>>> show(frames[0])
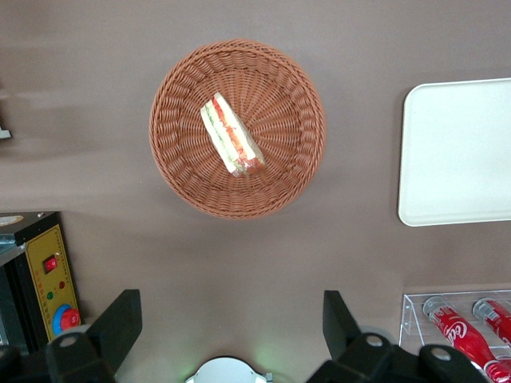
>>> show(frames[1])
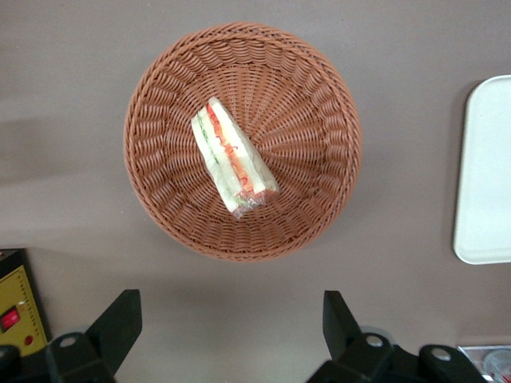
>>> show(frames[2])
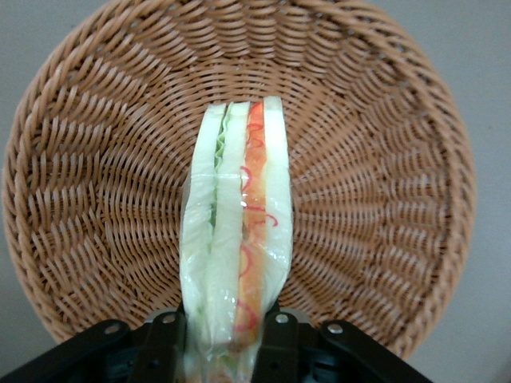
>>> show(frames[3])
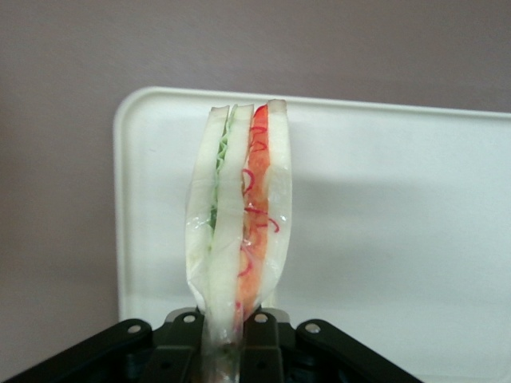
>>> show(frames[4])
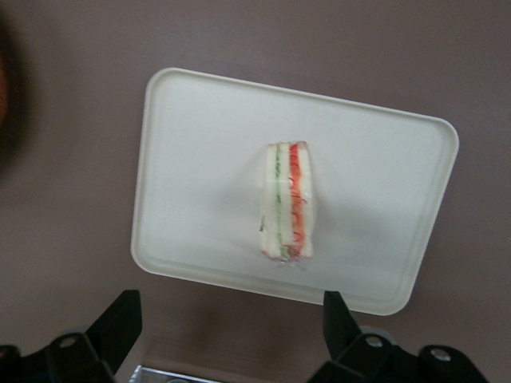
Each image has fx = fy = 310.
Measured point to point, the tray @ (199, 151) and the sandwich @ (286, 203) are 133 mm apart.
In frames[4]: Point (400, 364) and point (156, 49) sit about 391 mm from each other.
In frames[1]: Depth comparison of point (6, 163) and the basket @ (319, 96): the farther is point (6, 163).
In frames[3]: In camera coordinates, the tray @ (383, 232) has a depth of 265 mm.
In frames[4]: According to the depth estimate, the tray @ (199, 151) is 391 mm from the camera.
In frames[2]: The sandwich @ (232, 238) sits 138 mm from the camera.
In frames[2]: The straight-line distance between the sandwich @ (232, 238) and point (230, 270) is 14 mm.
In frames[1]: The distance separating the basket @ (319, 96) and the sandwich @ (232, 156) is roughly 136 mm.
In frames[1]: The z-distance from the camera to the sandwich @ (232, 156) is 338 mm.
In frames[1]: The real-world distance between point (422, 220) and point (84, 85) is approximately 513 mm.
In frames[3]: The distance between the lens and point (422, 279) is 276 mm.
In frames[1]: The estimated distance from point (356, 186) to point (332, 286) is 167 mm.
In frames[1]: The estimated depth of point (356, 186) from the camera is 442 mm.
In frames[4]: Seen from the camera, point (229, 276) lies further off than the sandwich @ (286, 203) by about 88 mm.
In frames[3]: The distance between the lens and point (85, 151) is 251 mm.
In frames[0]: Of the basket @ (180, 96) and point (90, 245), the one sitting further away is point (90, 245).
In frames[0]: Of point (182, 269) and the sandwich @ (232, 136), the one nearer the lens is the sandwich @ (232, 136).
